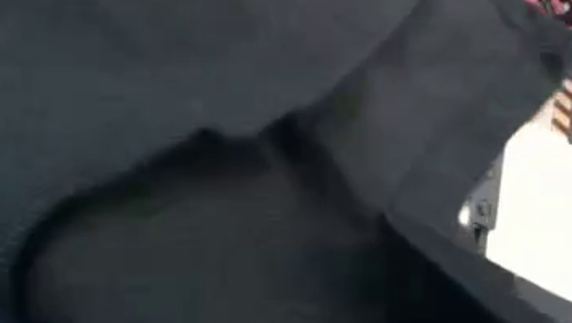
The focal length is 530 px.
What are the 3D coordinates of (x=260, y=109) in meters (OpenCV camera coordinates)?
(-0.005, -0.010, 0.103)

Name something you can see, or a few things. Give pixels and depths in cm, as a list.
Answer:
- cloth (190, 103): 9.9 cm

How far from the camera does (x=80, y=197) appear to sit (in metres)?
0.086

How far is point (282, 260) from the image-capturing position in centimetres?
9.6

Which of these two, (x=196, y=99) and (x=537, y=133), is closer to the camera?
(x=196, y=99)

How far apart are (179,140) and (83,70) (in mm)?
24

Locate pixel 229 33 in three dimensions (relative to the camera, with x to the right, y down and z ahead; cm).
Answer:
(-1.2, -2.7, 11.0)

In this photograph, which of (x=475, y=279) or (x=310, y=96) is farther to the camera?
(x=310, y=96)

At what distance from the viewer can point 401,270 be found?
95 mm

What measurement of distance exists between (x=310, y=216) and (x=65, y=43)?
59 millimetres

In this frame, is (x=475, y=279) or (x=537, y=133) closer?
(x=475, y=279)

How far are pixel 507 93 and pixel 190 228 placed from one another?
9.5cm

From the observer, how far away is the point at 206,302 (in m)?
0.086

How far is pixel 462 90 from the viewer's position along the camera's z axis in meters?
0.137

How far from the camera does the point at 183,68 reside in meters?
0.104

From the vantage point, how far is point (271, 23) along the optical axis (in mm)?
114

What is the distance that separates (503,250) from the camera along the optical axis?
11.86 inches

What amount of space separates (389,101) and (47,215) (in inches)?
3.10
